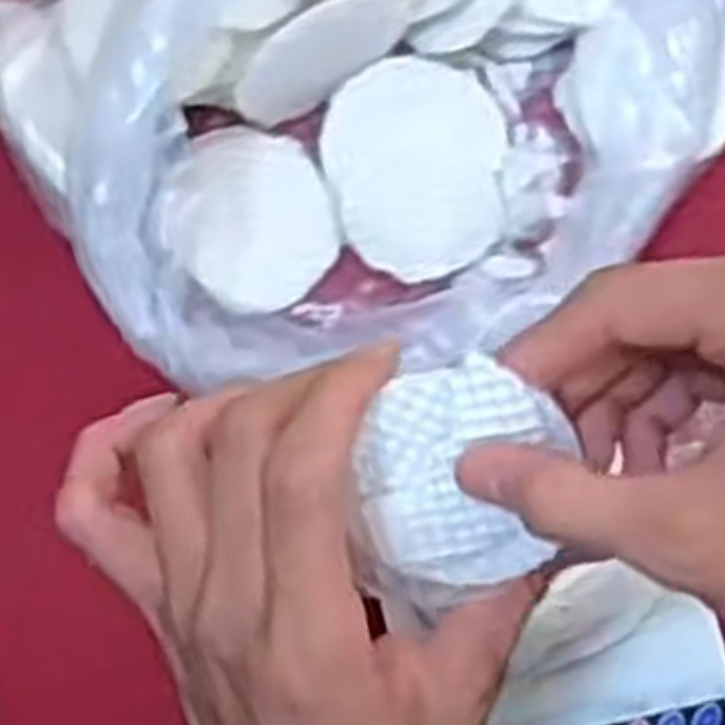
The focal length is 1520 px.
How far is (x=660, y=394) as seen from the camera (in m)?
0.397

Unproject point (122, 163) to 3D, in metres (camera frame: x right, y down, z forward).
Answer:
(-0.089, -0.073, 0.588)

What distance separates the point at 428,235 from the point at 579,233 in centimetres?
6.5

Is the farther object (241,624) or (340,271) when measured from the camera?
(340,271)

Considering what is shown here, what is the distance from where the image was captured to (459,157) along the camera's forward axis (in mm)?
666

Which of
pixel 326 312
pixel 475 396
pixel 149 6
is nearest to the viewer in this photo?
pixel 475 396

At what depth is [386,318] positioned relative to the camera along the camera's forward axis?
0.640 meters

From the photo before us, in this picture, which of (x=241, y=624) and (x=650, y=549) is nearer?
(x=650, y=549)

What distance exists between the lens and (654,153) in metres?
0.630

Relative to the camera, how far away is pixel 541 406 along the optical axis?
0.370 meters

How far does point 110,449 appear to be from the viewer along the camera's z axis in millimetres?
421

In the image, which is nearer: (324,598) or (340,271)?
(324,598)

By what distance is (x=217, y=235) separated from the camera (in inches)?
25.30

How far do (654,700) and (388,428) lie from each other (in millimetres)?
257

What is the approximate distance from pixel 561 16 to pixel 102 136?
8.19 inches

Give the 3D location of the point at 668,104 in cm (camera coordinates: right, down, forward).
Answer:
(12.5, -10.5, 62.6)

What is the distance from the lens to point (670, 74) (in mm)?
625

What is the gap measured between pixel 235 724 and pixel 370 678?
0.039 m

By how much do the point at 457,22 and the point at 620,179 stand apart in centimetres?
10.0

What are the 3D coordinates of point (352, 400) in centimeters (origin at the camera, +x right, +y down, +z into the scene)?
(-0.2, 0.9, 36.4)

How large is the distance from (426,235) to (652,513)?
0.341 metres

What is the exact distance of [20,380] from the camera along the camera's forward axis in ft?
2.131

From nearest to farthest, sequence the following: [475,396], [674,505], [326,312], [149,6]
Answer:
[674,505] → [475,396] → [149,6] → [326,312]
